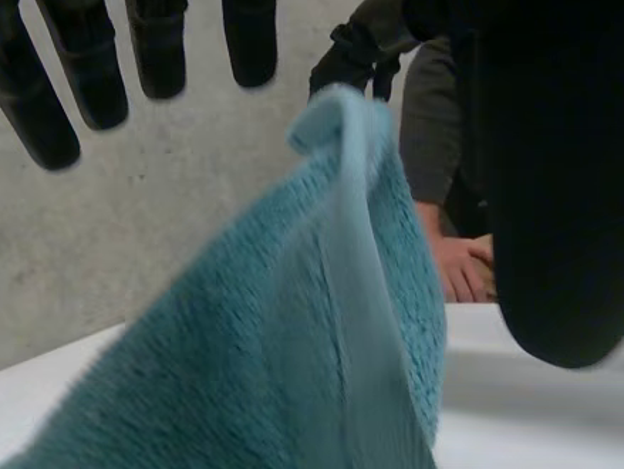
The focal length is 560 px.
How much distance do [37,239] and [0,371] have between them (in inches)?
7.00

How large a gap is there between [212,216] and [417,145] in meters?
0.367

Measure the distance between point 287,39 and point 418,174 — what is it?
491 mm

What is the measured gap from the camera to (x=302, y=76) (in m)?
1.240

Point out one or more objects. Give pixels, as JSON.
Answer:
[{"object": "towel", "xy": [233, 465]}]

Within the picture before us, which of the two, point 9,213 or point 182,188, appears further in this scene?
point 182,188

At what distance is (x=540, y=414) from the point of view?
0.351 meters

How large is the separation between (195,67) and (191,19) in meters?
0.085

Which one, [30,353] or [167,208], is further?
[167,208]

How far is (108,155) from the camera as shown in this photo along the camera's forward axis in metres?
0.820

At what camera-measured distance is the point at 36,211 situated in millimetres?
719

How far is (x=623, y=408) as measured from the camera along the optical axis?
352 millimetres

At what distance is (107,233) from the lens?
2.648 feet

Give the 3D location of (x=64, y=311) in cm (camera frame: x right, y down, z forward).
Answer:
(-34.2, 10.7, 73.9)

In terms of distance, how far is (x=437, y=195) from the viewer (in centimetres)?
90.7

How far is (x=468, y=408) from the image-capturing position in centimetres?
37.4

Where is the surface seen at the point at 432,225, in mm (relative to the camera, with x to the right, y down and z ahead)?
(182, -13, 872)
